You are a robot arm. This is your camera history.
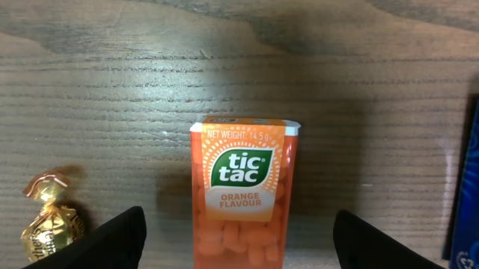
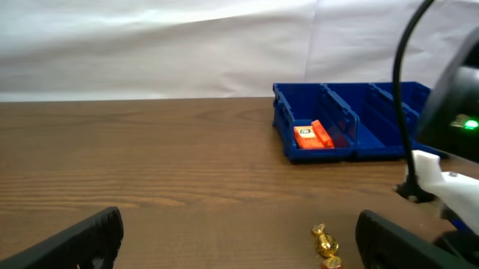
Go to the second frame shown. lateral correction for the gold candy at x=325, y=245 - Right
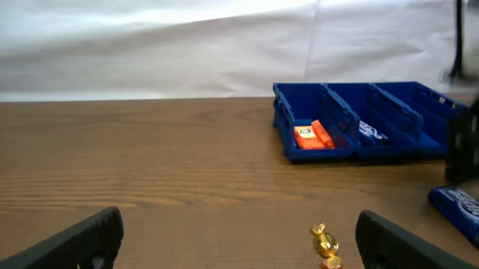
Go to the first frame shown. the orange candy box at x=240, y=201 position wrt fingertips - 0.3 centimeters right, 1.5 centimeters up and 0.4 centimeters back
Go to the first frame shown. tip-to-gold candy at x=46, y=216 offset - 7.7 centimeters left, 0.1 centimeters up and 0.2 centimeters back
